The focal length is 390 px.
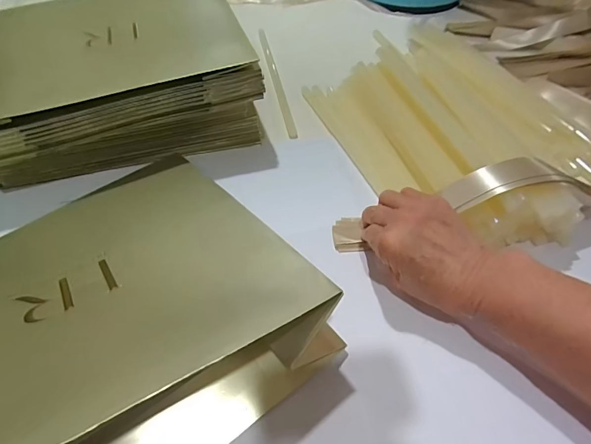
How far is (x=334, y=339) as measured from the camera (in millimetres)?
294

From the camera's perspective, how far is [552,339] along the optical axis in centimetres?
24.0

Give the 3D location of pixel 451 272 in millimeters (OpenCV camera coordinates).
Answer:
(112, 36, 276)

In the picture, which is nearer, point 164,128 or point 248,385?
point 248,385

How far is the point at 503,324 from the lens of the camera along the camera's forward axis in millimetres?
263

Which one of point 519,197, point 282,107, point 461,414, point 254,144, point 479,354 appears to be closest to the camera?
point 461,414

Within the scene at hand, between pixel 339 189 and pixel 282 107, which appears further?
pixel 282 107

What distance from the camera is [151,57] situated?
465 millimetres

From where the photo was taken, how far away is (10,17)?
0.495 meters

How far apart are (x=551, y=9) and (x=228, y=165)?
2.059 ft

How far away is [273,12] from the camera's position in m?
0.749

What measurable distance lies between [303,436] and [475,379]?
13.1 centimetres

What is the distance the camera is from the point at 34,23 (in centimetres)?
48.3

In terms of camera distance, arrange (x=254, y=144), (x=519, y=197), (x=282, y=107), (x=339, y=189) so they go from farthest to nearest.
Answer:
(x=282, y=107) → (x=254, y=144) → (x=339, y=189) → (x=519, y=197)

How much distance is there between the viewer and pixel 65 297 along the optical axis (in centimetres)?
28.5

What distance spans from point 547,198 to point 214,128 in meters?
0.345

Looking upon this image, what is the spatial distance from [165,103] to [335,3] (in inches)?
20.06

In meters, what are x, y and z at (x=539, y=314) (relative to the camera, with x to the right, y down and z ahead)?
(0.154, 0.058, 0.243)

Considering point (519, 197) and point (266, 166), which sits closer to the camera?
point (519, 197)

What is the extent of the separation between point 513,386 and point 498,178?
19.1 centimetres

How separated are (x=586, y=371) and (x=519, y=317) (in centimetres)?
4.4

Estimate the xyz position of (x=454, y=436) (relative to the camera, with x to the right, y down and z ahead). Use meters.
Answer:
(0.104, 0.140, 0.252)

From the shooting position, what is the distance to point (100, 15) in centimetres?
49.2
